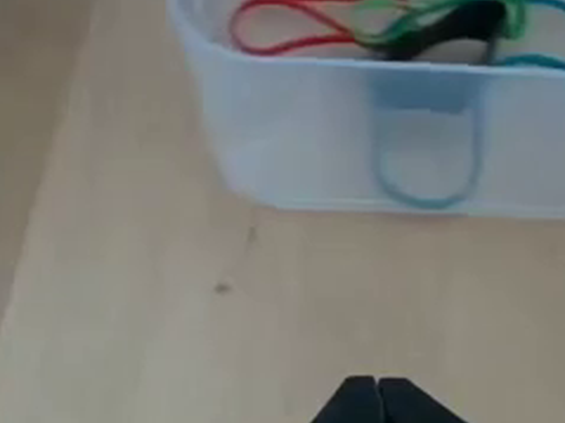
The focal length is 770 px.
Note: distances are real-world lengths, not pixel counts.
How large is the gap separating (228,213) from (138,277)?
0.037 meters

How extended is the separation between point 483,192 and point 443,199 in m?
0.013

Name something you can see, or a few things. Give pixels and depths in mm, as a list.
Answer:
- bin (540, 86): 196 mm

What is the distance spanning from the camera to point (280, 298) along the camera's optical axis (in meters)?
0.244

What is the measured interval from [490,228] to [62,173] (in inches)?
5.79

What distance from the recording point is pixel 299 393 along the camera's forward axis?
0.228m

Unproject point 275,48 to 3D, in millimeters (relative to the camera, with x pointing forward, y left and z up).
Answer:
(293, 3, 60)

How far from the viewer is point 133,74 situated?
0.288m

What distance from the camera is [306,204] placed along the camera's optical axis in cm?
25.9

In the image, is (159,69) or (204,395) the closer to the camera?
(204,395)

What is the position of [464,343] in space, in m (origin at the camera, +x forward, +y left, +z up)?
(0.238, -0.057, -0.042)

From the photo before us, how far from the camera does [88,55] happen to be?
292 millimetres

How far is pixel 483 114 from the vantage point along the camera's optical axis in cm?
20.9

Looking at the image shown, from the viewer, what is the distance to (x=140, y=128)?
0.904ft

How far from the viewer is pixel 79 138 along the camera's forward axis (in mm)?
273

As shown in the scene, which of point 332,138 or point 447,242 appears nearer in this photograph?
point 332,138

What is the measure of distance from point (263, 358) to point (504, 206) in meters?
0.097

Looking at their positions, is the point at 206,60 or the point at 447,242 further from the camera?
the point at 447,242
